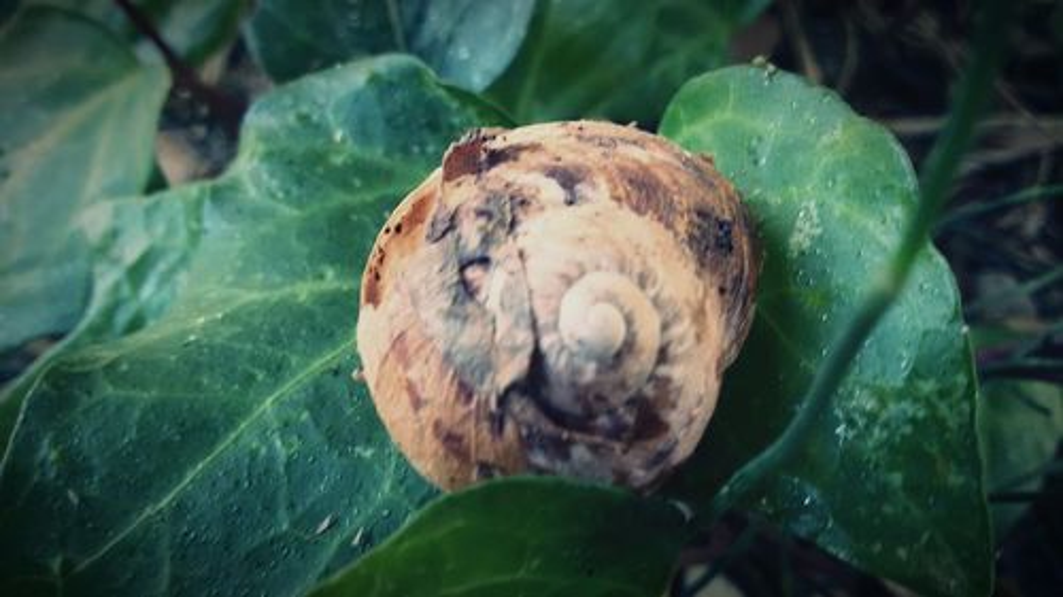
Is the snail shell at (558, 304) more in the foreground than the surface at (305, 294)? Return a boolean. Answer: true
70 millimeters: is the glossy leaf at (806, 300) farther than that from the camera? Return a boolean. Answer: true
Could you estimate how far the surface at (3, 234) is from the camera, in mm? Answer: 178
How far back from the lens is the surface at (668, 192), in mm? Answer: 127
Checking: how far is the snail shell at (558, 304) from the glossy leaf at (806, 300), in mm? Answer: 28
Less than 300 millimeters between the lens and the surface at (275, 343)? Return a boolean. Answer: true
